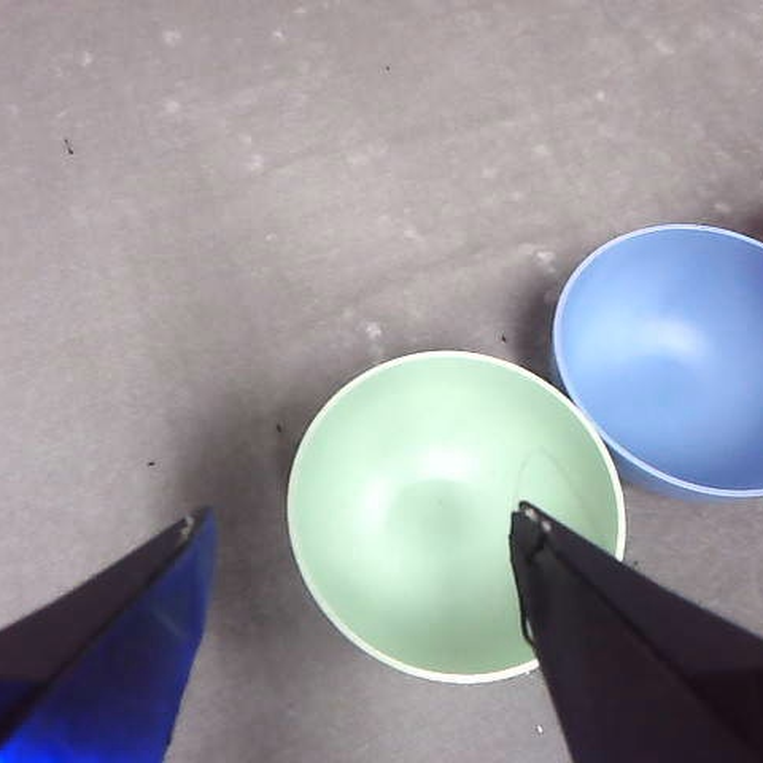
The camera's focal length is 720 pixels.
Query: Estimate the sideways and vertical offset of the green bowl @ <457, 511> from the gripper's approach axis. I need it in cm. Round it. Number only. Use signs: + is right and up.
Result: [5, -13]
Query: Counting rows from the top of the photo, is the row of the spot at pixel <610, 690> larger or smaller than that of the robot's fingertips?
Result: larger
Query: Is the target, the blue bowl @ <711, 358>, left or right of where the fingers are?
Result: right
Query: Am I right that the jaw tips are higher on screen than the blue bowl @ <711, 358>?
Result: no
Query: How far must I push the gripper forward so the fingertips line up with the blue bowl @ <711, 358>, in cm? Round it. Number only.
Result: 29
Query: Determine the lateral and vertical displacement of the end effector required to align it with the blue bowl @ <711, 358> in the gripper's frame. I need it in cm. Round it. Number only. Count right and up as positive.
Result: [20, -6]
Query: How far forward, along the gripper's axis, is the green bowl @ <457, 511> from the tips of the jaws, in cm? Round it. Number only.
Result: 23
